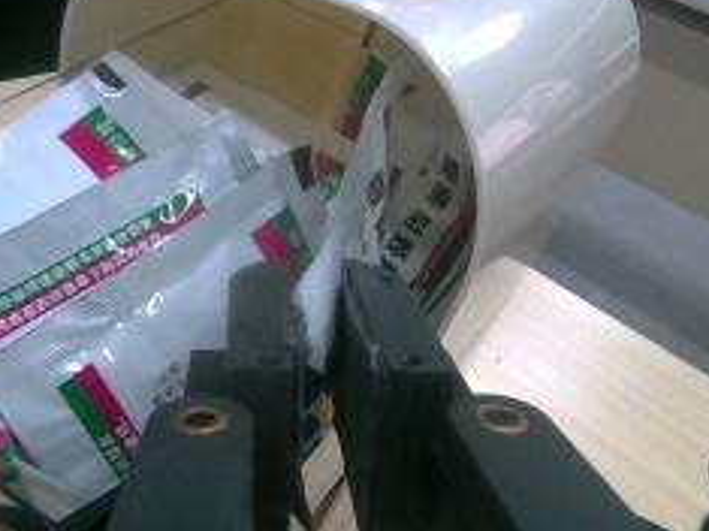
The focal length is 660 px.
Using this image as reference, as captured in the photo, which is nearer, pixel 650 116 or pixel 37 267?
pixel 37 267

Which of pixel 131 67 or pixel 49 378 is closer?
pixel 49 378

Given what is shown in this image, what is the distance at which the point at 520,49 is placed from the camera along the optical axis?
0.507ft

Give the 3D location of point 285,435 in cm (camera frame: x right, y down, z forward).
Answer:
(-0.8, 2.0, 7.6)

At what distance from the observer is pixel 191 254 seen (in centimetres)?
12.3

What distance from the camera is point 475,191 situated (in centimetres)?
13.1

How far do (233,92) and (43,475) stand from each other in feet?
0.46

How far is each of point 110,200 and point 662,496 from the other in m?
0.33

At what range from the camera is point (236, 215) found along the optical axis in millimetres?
131

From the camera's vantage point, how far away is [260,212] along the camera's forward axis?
0.14 meters

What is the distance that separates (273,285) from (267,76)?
13.4cm

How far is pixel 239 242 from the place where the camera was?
130 millimetres

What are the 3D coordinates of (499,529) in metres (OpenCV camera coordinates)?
(0.012, 0.023, 0.060)

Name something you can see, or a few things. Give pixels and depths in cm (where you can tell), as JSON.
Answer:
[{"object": "sachet", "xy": [375, 230]}, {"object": "white dispenser", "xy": [532, 43], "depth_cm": 16.1}]

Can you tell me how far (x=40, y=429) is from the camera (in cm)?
10.1

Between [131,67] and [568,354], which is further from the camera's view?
[568,354]

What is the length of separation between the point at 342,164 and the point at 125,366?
10.2 cm

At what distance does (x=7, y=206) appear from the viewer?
144 millimetres
